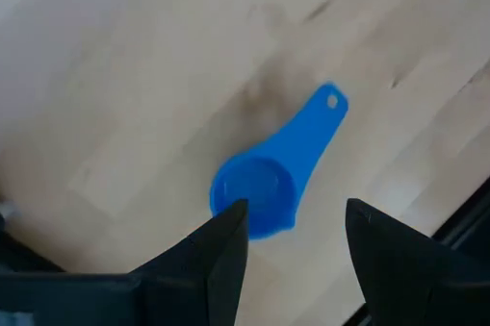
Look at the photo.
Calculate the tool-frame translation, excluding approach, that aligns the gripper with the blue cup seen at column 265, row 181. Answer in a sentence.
The alignment correction needed for the blue cup seen at column 265, row 181 in the tool frame is 1.2 cm left and 3.8 cm down.
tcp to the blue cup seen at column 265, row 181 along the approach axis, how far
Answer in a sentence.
The along-axis distance from the fingertips to the blue cup seen at column 265, row 181 works out to 10.9 cm.
